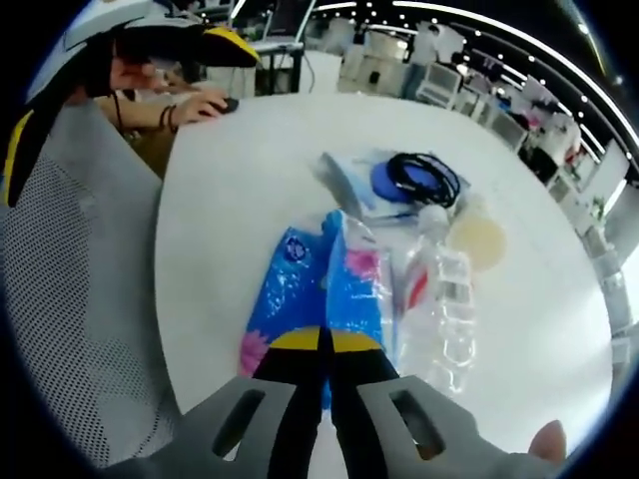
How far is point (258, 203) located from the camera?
0.22 meters

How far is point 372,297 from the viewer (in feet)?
0.47

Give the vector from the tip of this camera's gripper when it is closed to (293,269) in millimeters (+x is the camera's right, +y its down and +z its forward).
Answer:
(-36, -28, 34)

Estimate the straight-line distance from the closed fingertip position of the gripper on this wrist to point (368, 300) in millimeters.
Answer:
25

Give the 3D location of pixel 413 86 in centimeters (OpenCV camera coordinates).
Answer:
(142.7, -237.9, 255.6)

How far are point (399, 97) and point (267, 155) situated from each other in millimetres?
3767

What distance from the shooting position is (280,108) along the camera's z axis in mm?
390

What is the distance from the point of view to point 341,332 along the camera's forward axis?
9.9 centimetres

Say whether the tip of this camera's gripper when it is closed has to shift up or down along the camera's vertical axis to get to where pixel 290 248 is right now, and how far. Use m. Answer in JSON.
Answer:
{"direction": "up", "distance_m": 0.044}

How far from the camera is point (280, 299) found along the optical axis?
14.6 centimetres

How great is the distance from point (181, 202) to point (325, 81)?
194.9 cm

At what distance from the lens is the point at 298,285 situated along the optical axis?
0.497ft

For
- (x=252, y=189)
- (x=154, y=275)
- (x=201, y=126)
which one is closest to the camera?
(x=154, y=275)

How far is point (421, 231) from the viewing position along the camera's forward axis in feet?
0.66

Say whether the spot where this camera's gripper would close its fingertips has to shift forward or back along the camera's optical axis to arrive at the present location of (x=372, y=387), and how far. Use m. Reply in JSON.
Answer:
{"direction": "back", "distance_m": 0.072}

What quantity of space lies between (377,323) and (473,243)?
0.13 m

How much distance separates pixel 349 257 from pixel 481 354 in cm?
17.1

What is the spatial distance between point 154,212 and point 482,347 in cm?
39.8

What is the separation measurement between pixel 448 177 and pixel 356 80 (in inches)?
190.09

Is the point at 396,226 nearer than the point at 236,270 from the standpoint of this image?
No

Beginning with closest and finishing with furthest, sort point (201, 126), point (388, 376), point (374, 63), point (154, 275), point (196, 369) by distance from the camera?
1. point (388, 376)
2. point (196, 369)
3. point (154, 275)
4. point (201, 126)
5. point (374, 63)

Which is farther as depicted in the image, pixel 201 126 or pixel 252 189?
pixel 201 126

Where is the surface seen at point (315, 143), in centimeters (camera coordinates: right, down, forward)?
(-1.5, -14.2, 30.7)

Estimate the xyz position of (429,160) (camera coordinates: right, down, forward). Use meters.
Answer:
(0.163, -0.116, 0.286)

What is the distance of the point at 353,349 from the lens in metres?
0.08

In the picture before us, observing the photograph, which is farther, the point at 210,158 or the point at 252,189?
the point at 210,158

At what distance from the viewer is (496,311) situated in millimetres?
170
